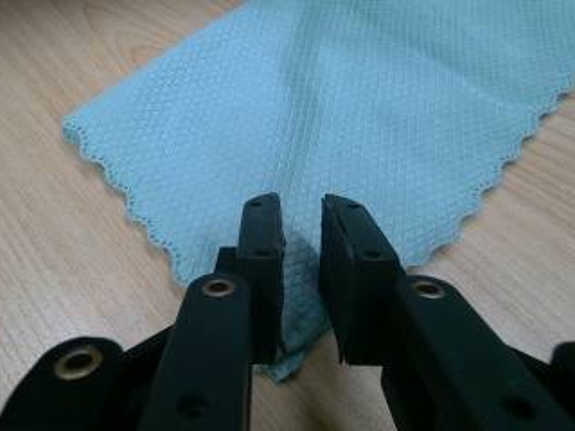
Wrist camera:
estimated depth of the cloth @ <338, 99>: 5.6 in
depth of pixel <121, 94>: 5.5 in
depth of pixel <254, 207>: 3.6 in
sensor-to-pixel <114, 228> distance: 4.7 in
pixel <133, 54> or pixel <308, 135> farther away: Pixel <133, 54>
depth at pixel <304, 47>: 6.2 in
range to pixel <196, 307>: 2.5 in
